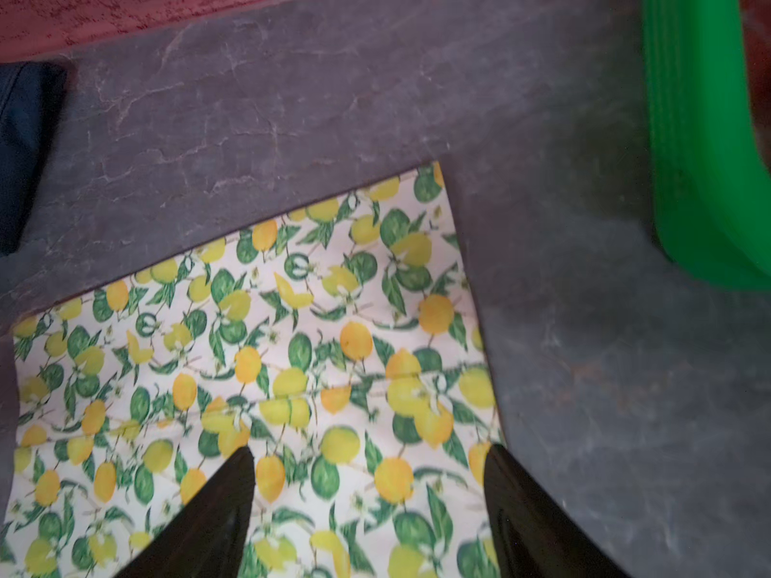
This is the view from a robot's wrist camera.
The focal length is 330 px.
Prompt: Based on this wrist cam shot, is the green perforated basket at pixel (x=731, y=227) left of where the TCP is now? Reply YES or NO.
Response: NO.

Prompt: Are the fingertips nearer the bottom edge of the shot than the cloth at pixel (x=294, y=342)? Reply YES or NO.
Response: YES.

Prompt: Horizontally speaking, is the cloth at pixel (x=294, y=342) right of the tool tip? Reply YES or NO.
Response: NO.

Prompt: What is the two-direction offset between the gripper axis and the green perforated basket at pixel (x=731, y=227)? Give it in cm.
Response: 11.7 right, 5.6 up

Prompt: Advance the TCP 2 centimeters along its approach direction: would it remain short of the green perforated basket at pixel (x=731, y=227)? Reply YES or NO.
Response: YES.

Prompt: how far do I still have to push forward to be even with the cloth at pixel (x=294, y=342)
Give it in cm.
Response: 12.0

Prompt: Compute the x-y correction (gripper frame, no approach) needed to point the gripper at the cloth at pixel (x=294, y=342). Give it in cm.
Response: 4.5 left, 4.7 down

